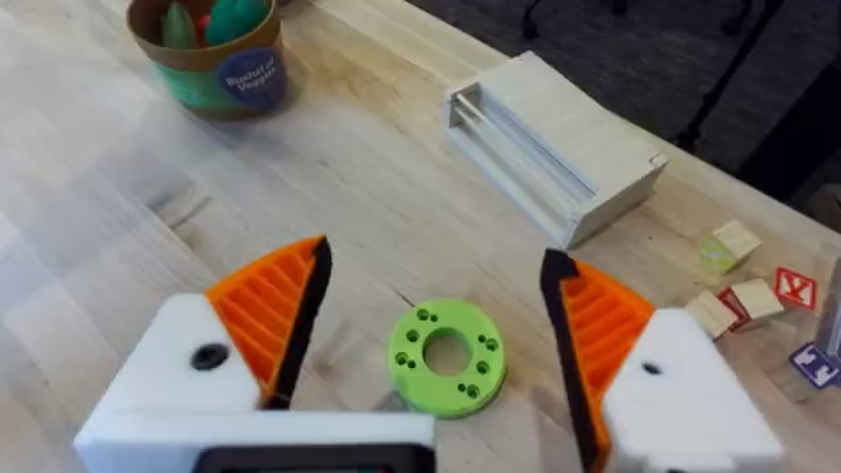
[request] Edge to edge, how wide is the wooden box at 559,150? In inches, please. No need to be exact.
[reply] 5in
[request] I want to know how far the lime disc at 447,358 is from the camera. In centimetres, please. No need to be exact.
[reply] 37cm
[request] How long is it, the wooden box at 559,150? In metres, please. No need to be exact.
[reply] 0.19m
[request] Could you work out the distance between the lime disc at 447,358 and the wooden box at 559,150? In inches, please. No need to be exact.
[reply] 8in
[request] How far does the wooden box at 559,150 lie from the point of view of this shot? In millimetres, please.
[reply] 424mm
